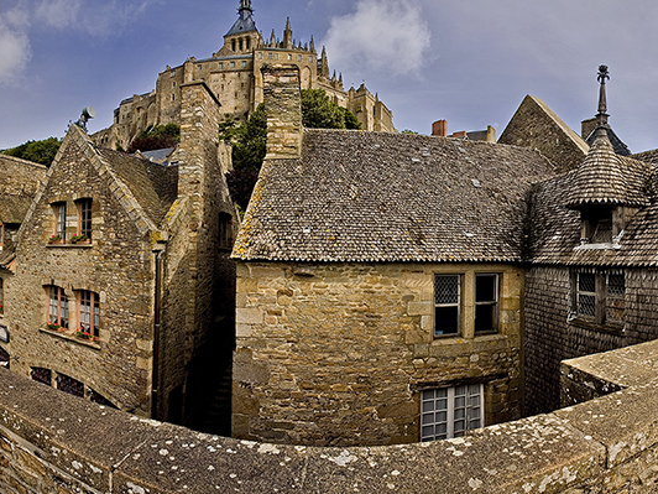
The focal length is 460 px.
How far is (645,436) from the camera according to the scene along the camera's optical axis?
11.9 ft

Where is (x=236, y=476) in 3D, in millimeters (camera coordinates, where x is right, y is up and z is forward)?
(-527, -1261, 2489)

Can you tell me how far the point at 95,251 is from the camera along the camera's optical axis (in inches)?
432

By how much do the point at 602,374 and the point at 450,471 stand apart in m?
3.07

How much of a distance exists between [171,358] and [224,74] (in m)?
69.1

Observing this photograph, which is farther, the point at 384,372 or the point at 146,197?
the point at 146,197

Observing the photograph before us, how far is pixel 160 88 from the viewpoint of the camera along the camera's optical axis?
228 ft

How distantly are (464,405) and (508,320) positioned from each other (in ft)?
6.93

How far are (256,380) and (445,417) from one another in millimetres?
4156

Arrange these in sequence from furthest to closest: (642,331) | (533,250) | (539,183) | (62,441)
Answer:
(539,183)
(533,250)
(642,331)
(62,441)

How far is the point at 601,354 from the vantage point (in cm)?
603

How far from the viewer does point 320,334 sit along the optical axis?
9171mm

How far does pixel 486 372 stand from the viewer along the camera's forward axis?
34.7 feet

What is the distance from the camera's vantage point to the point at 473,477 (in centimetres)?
271

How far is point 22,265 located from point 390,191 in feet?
35.9

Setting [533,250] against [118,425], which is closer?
[118,425]

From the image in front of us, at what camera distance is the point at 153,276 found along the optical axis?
1001cm

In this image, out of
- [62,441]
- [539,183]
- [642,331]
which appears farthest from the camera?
[539,183]

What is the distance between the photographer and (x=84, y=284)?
437 inches

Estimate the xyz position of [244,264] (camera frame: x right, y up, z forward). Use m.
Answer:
(-1.78, -0.34, 9.12)

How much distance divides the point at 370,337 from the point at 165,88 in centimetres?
7107

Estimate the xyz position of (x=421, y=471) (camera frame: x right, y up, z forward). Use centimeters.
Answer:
(48, -124, 268)

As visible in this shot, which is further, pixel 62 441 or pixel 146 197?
pixel 146 197
